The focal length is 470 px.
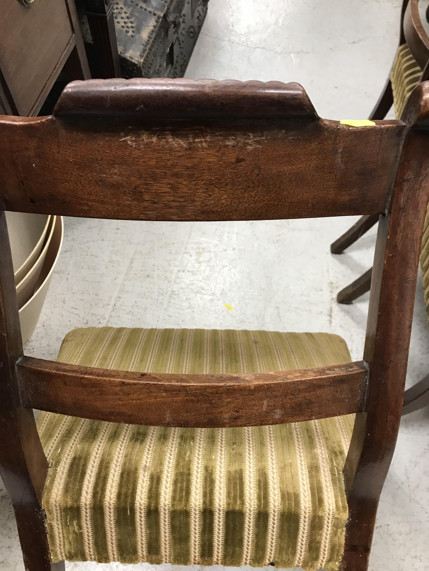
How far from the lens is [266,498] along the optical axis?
548 mm

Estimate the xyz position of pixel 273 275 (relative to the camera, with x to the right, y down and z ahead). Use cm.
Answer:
(18, -3, 146)

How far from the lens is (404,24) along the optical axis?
1225 millimetres

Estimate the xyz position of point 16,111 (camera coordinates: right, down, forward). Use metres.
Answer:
(-0.41, -0.36, 0.98)

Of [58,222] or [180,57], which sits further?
[180,57]

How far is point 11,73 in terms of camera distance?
0.94 metres

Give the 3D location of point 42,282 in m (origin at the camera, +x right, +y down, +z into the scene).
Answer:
(-0.40, -0.01, 1.09)

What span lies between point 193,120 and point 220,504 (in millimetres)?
427

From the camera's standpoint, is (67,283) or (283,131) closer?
(283,131)

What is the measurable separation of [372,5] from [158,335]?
2720 mm

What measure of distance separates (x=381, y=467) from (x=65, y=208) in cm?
42

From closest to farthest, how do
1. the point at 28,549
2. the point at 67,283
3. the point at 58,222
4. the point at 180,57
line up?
the point at 28,549, the point at 58,222, the point at 67,283, the point at 180,57

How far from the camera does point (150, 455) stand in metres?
0.58

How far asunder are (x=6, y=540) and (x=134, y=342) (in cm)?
58

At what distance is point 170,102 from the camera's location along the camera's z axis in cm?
32

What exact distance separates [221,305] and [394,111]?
1.07 m

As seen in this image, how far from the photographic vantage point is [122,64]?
5.40 feet

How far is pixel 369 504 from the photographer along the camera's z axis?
0.54 m

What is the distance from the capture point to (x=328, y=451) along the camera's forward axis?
0.59 m

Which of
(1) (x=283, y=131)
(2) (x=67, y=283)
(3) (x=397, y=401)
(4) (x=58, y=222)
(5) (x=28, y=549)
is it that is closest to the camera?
(1) (x=283, y=131)

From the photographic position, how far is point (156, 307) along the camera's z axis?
1.38 metres

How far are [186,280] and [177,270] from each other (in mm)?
54
